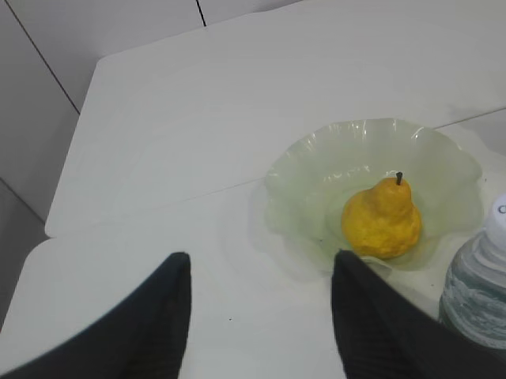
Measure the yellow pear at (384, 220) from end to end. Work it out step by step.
Actual span: about 6.9 cm
Endpoints: (347, 239), (414, 206)
Apparent span = sqrt((414 - 347)^2 + (239 - 206)^2) = 75 px
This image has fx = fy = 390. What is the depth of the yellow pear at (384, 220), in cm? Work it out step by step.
Distance = focal length * actual span / apparent span = 390 * 6.9 / 75 = 35.9 cm
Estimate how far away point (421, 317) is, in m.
0.082
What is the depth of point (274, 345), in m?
0.356
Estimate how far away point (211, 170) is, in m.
0.561
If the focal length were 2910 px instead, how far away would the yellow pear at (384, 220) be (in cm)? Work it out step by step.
Distance = focal length * actual span / apparent span = 2910 * 6.9 / 75 = 267.7 cm
